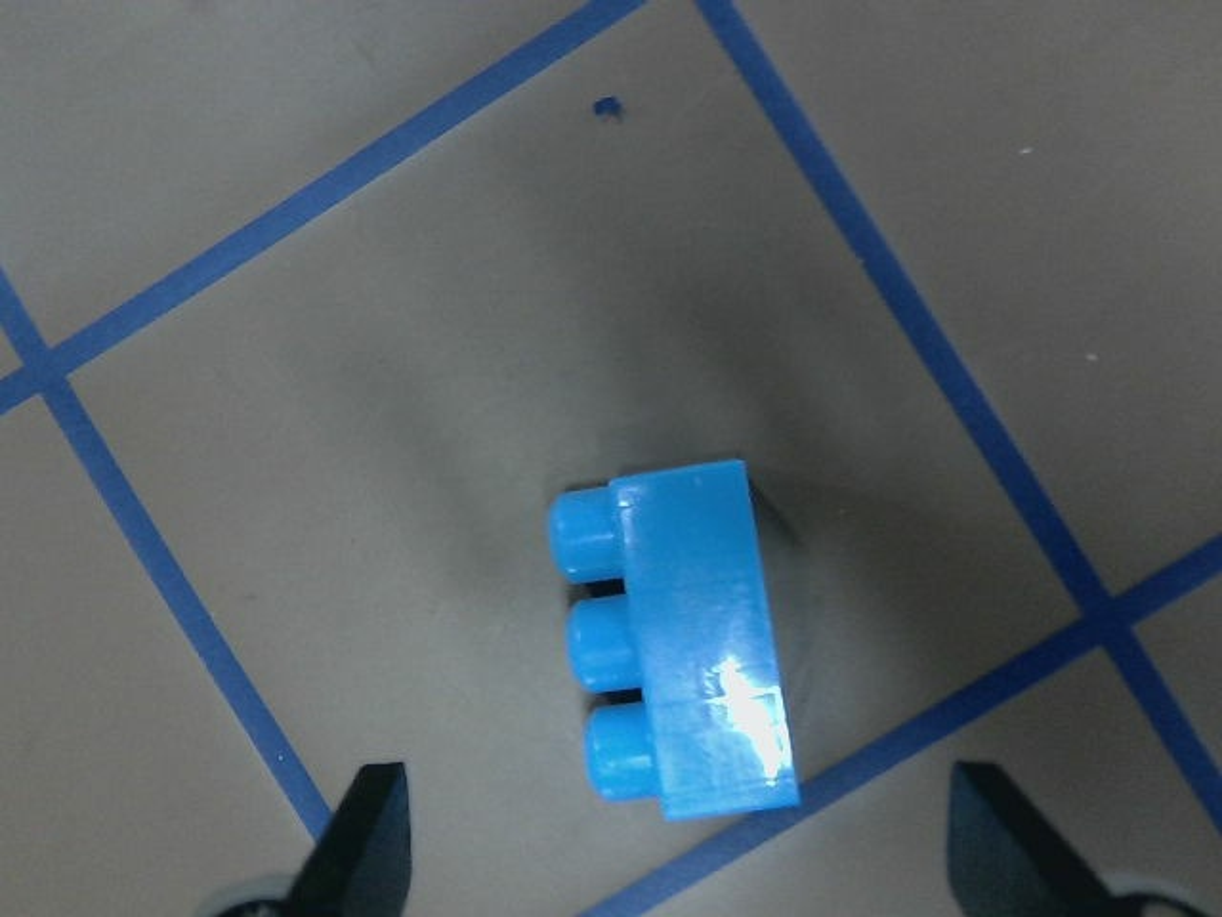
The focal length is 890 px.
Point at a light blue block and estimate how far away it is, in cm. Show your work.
Location: (690, 650)
Opposite edges: (644, 474), (699, 818)
Apparent span = sqrt((699 - 644)^2 + (818 - 474)^2) = 348 px
Physical span ≈ 8.9 cm
Distance = focal length * physical span / apparent span = 890 * 8.9 / 348 = 22.8 cm
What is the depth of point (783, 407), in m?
0.264
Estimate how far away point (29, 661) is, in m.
0.277
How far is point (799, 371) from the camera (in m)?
0.263
